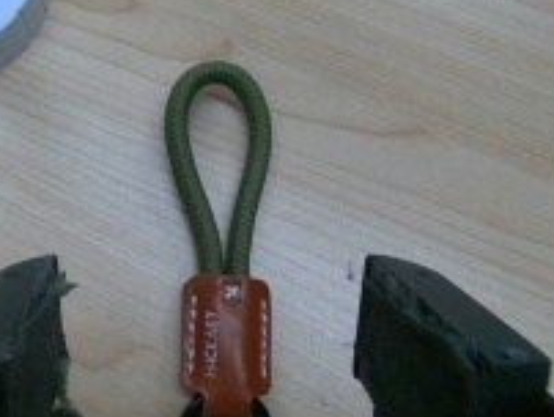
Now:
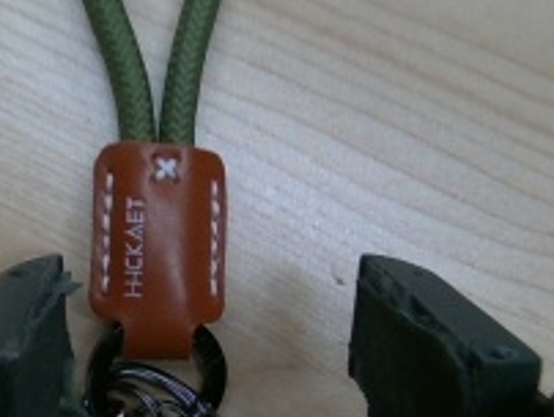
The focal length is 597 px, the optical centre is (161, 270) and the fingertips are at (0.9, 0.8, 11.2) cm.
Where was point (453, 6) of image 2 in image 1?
[423, 179]
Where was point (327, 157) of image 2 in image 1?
[339, 282]
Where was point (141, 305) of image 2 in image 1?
[216, 383]
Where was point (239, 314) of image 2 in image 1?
[282, 390]
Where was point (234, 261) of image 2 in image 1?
[278, 354]
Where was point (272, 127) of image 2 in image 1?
[301, 261]
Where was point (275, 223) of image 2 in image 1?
[305, 327]
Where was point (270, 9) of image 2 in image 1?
[298, 183]
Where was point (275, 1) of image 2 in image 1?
[301, 177]
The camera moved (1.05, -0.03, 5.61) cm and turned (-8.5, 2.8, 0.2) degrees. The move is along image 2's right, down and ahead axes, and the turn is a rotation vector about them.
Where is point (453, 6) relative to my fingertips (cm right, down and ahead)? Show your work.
Same point in image 1: (423, 179)
Lens distortion: small
With the camera's turn undone = (423, 179) rotated by (8.5, -2.8, -0.2) degrees = (397, 88)
Disparity in y = 88 - 6 = 82 px
Pixels from centre = 88 - 270 = -182 px
Depth = (focal length * move down - pixels from centre * move ahead) / disparity = (597 * (-0.03) - (-182) * 5.61) / 82 = (-17.91 - (-1021.02)) / 82 = 1003.11 / 82 = 12.2 cm
Right of the camera = (x - centre x) * depth / focal length = (453 - 161) * 12.2 / 597 = 6.0 cm
Down from the camera = (y - centre y) * depth / focal length = (6 - 270) * 12.2 / 597 = -5.4 cm
Offset = (right, down, depth) - fingertips = (6.0, -5.4, 12.2) - (0.9, 0.8, 11.2) = (5.1, -6.2, 1.0) cm
Between the fingers? no
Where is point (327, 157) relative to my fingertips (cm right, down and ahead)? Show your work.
Same point in image 1: (339, 282)
Lens distortion: small
With the camera's turn undone = (339, 282) rotated by (8.5, -2.8, -0.2) degrees = (309, 193)
Disparity in y = 193 - 157 = 36 px
Pixels from centre = 193 - 270 = -77 px
Depth = (focal length * move down - pixels from centre * move ahead) / disparity = (597 * (-0.03) - (-77) * 5.61) / 36 = (-17.91 - (-431.97)) / 36 = 414.06 / 36 = 11.5 cm
Right of the camera = (x - centre x) * depth / focal length = (327 - 161) * 11.5 / 597 = 3.2 cm
Down from the camera = (y - centre y) * depth / focal length = (157 - 270) * 11.5 / 597 = -2.2 cm
Offset = (right, down, depth) - fingertips = (3.2, -2.2, 11.5) - (0.9, 0.8, 11.2) = (2.3, -3.0, 0.3) cm
Between the fingers? no
